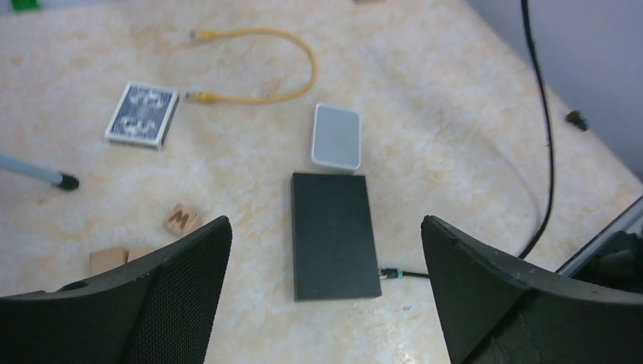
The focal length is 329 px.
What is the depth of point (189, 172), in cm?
42.1
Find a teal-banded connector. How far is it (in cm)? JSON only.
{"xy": [388, 273], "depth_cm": 40.2}
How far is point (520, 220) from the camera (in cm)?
50.2
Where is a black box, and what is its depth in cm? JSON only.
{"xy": [333, 234], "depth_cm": 39.9}
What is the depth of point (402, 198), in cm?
47.4
